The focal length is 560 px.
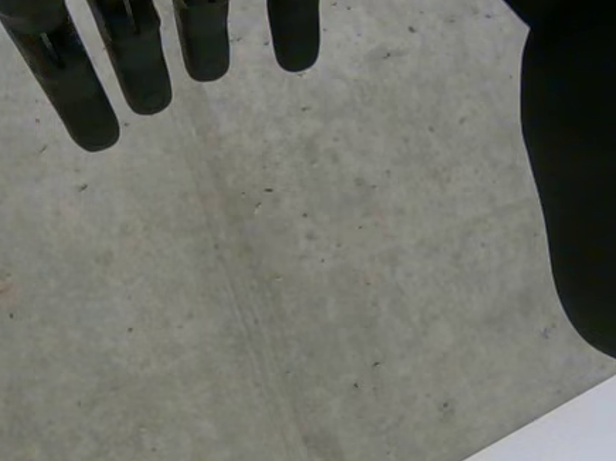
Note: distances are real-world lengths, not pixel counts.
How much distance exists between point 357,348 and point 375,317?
0.049 meters

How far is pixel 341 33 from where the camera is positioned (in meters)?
0.788

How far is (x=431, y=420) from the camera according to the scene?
727 mm

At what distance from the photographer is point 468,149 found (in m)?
0.825

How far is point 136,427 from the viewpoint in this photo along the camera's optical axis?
23.89 inches

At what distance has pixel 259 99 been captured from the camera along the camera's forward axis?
72.9cm

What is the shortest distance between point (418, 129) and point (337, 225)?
19.4 centimetres

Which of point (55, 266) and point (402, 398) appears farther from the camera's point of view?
point (402, 398)

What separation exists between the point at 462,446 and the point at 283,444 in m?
0.254

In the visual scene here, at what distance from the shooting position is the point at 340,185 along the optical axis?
74.5 centimetres

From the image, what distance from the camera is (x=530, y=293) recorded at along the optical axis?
816 mm

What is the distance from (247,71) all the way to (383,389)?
0.449m

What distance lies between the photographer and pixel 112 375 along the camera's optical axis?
0.609 meters

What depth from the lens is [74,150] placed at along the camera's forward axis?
641 millimetres

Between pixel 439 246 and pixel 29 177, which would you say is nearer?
pixel 29 177

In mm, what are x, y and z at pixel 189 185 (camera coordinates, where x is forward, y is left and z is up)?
(677, 144, 53)

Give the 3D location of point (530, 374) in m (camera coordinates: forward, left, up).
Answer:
(0.792, -0.322, -0.209)

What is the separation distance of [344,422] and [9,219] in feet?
1.502

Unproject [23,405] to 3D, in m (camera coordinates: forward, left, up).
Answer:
(0.575, 0.301, -0.185)

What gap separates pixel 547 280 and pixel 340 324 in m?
0.344

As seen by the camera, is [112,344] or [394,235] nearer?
[112,344]
